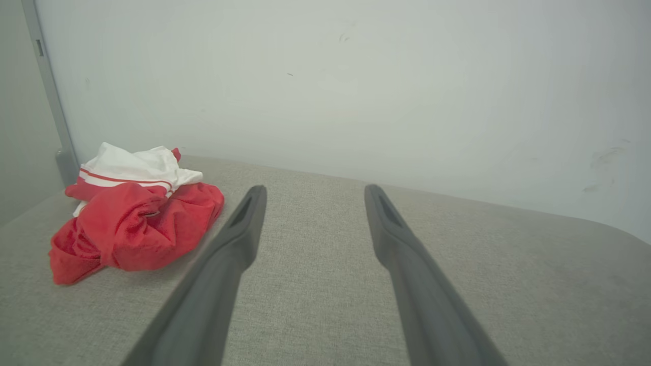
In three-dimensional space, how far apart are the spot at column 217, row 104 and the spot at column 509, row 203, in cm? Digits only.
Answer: 82.5
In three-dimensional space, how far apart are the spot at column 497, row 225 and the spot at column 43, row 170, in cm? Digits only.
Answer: 105.3
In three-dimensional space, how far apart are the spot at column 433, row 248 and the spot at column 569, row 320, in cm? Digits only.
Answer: 16.2
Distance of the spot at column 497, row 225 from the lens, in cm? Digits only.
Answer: 41.1
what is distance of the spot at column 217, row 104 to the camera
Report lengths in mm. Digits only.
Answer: 607
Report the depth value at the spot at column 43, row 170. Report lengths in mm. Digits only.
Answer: 616
